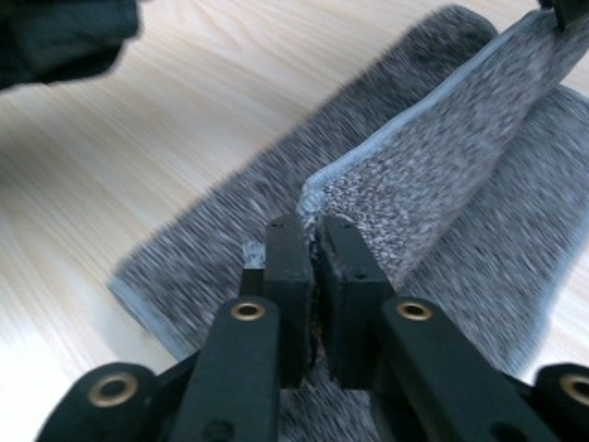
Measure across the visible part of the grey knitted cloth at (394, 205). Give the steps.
Actual span ≈ 15.9 cm
Opposite edges: (318, 110), (520, 363)
Apparent span = √((520 − 318)² + (363 − 110)²) = 324 px
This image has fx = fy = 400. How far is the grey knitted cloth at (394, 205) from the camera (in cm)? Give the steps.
Depth = focal length × actual span / apparent span = 400 × 15.9 / 324 = 19.6 cm
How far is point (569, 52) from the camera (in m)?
0.21
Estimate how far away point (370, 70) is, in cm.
24.8
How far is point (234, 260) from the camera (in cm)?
17.6
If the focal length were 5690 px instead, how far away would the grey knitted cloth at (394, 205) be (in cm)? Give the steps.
Depth = focal length × actual span / apparent span = 5690 × 15.9 / 324 = 279.2 cm
